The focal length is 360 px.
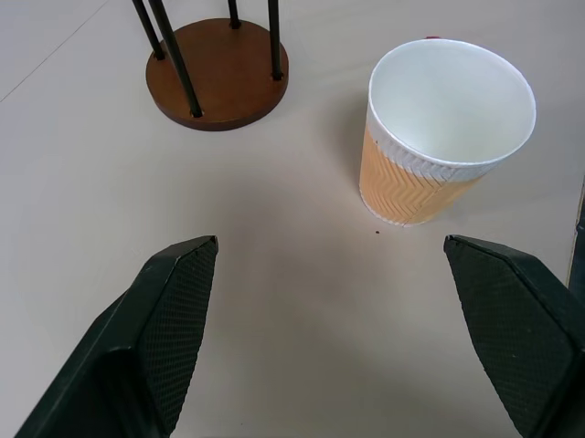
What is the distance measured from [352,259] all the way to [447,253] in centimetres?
11.7

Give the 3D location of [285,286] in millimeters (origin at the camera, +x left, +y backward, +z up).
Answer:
(4, -214, -39)

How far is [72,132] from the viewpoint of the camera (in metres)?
0.267

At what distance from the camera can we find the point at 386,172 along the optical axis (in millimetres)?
177

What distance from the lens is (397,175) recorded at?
0.172 metres

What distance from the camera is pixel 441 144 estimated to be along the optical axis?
207mm

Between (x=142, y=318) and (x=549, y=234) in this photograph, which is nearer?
(x=142, y=318)

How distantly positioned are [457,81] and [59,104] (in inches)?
11.11

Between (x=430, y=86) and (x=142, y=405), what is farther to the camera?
(x=430, y=86)

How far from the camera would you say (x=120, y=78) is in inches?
11.18

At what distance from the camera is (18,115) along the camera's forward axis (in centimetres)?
27.5

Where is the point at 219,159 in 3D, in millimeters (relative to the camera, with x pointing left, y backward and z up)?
(51, -254, 43)

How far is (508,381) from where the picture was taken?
0.074 m

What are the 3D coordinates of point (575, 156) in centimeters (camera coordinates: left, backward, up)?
(-19.7, -24.8, 4.5)

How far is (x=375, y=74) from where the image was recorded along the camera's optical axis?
0.163 metres

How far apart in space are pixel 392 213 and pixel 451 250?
4.43 inches

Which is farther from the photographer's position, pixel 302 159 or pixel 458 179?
pixel 302 159

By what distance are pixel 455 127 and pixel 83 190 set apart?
241mm

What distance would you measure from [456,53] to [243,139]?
0.480ft

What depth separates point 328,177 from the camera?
24.5 cm

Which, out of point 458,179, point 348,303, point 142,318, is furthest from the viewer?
point 348,303

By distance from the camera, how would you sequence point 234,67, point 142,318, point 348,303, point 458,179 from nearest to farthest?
1. point 142,318
2. point 458,179
3. point 348,303
4. point 234,67

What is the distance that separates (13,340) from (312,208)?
19.8 cm
